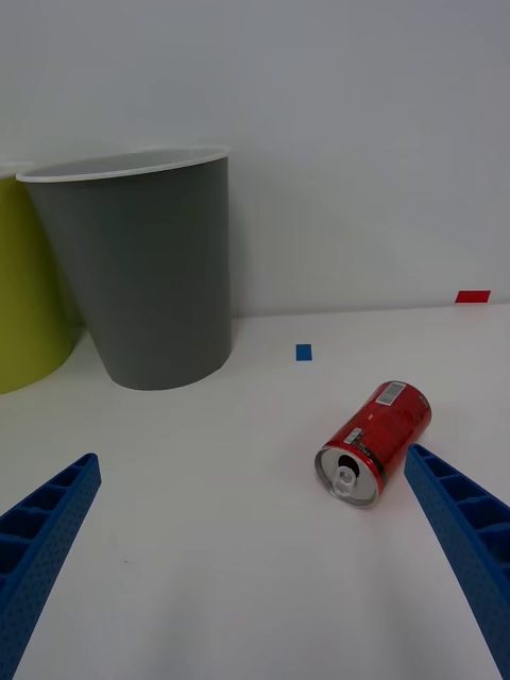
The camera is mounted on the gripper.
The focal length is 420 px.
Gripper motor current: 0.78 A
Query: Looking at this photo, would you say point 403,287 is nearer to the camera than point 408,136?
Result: No
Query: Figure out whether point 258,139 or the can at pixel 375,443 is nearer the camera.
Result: The can at pixel 375,443
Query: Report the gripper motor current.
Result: 0.78 A
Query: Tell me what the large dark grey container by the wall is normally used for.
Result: It looks like a bin, which is normally used for holding waste.
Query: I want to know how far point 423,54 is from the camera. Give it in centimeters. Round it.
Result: 44 cm
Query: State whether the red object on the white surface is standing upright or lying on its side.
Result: It is lying on its side.
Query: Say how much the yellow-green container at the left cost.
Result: The photo can't show what the yellow-green container cost, so I can't tell.
